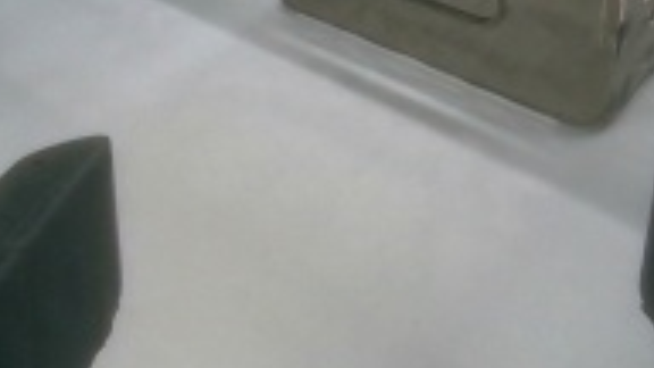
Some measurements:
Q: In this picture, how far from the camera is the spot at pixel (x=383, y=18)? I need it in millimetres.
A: 269
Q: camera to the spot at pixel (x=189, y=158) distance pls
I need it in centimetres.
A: 26.5
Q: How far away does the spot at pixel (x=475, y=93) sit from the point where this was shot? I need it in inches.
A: 10.2
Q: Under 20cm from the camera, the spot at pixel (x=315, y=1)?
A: no
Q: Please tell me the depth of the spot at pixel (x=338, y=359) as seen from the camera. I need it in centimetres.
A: 20.4
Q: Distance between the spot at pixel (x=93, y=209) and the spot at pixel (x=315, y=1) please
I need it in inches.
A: 8.7
